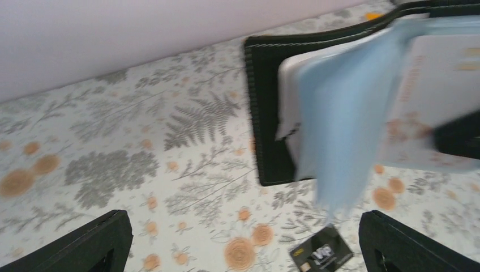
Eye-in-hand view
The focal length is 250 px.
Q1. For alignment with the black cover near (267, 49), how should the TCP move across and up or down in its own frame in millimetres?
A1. right 9 mm; up 60 mm

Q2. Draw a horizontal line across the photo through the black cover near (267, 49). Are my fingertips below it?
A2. yes

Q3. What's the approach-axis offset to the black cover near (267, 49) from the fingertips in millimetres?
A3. 45 mm

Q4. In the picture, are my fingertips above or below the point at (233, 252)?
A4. above

